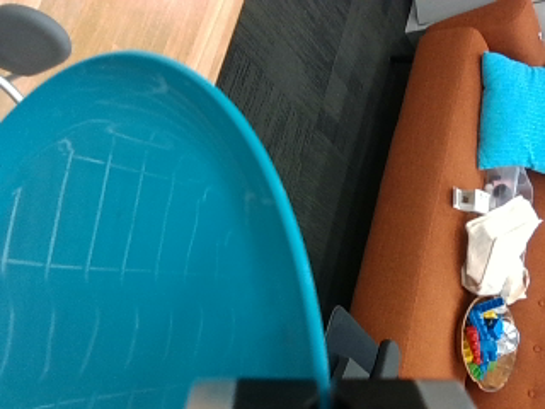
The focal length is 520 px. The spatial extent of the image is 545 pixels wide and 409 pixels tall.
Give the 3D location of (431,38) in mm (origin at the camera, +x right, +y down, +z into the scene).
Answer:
(616, -678, 2151)

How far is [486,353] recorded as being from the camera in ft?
6.14

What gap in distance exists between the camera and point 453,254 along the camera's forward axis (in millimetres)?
1859

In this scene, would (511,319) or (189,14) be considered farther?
(511,319)

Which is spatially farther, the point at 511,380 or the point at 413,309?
the point at 511,380

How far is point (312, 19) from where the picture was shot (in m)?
1.90

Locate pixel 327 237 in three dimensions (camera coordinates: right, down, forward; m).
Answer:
(0.178, 0.131, 2.001)

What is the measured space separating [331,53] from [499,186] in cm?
83.6

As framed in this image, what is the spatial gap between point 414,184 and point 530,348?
0.78 meters

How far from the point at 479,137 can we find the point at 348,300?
824 millimetres

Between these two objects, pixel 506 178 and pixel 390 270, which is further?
pixel 506 178

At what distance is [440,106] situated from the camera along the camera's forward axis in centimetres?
196.2

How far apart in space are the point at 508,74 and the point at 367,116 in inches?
21.98

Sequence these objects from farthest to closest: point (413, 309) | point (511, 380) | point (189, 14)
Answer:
point (511, 380) → point (413, 309) → point (189, 14)

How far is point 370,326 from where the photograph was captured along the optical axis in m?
1.72

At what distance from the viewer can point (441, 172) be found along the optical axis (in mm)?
1832

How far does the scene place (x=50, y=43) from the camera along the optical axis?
0.25 meters

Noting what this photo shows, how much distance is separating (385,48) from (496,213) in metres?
0.92

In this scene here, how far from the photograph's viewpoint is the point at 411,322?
1.65m

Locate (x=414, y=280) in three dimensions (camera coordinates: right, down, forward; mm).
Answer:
(434, 250, 1700)

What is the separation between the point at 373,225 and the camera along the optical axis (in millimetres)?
1902

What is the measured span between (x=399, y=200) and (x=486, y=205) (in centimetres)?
31.1

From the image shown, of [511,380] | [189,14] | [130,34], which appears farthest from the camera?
[511,380]
